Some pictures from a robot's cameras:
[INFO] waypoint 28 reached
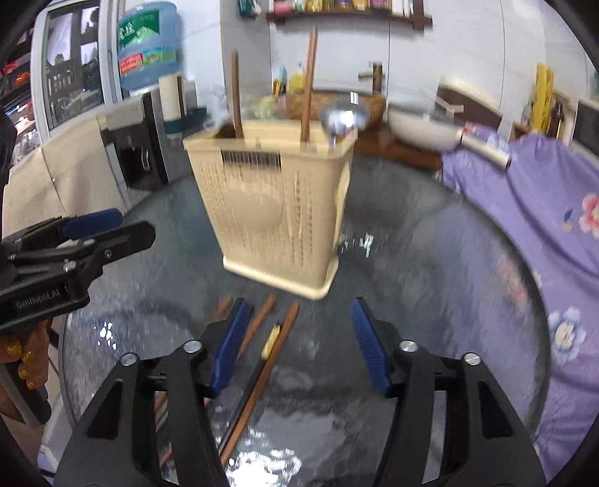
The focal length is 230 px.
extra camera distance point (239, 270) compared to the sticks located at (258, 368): 9 centimeters
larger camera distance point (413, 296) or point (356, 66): Point (356, 66)
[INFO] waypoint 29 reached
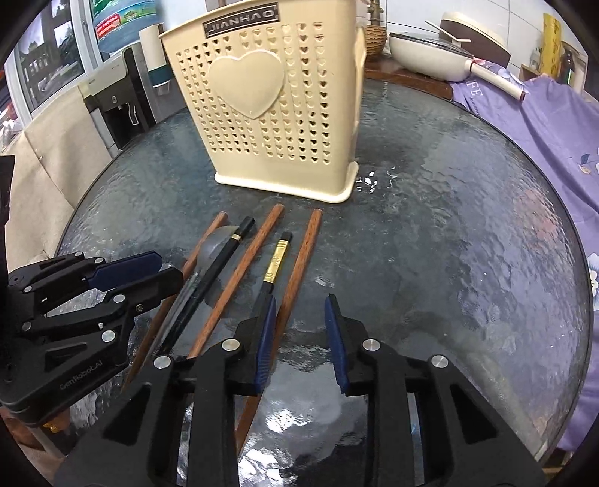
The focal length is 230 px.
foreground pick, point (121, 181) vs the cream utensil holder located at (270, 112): The cream utensil holder located at (270, 112)
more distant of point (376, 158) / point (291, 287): Point (376, 158)
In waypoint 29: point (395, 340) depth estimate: 12 centimeters
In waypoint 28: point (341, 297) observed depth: 24 centimeters
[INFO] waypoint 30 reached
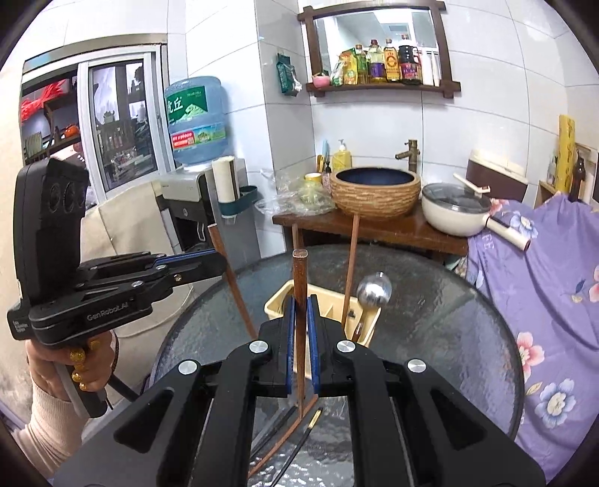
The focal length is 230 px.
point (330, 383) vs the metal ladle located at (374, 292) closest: Point (330, 383)
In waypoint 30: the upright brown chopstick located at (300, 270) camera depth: 12 centimeters
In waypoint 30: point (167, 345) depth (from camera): 42 centimeters
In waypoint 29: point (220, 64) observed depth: 11 centimeters
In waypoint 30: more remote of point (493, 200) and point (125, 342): Point (125, 342)
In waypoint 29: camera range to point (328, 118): 13 centimeters
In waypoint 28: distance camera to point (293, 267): 23 centimeters
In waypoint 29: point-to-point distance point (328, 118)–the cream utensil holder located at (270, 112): 4 centimeters
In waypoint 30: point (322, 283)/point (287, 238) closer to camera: Point (322, 283)
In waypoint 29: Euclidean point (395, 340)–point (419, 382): 6 centimeters
